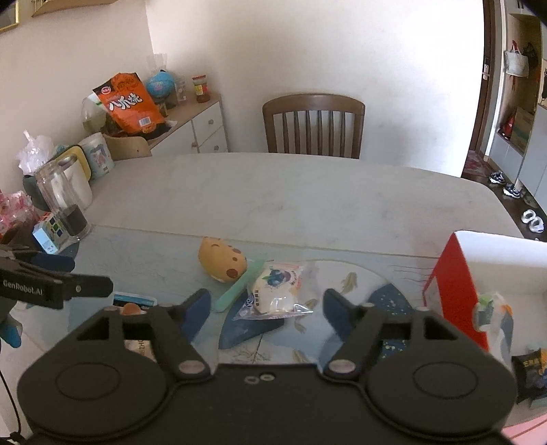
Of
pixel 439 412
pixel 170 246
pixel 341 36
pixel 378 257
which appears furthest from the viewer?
pixel 341 36

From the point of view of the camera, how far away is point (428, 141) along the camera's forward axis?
101.7 cm

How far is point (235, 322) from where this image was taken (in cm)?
29.8

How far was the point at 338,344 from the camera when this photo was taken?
10.36 inches

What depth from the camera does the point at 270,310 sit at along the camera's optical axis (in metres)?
0.266

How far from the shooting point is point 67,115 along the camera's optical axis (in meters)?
0.644

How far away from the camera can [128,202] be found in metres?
0.530

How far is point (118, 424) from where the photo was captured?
0.032 metres

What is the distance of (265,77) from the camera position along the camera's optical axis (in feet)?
3.377

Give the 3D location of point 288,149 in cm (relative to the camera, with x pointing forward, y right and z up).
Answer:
(116.1, 10.0, 39.7)

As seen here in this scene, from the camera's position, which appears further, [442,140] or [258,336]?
[442,140]

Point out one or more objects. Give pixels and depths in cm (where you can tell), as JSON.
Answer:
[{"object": "red box", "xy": [448, 291], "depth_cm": 22.0}, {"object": "clear blueberry snack packet", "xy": [279, 291]}, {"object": "blue placemat", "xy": [246, 330], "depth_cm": 28.8}]

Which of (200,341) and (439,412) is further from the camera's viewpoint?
(200,341)

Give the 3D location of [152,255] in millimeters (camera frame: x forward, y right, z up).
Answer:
(397, -192, -37)

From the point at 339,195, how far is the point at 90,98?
0.854 metres

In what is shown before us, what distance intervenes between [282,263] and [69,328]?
35.3 centimetres

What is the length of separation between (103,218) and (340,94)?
103.6cm

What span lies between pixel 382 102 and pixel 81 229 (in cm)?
122.1
